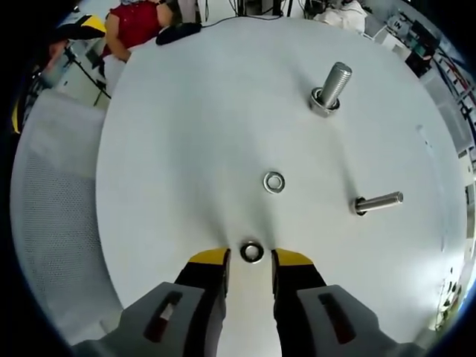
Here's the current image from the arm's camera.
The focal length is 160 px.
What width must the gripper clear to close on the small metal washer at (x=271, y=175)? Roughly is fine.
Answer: 2 cm.
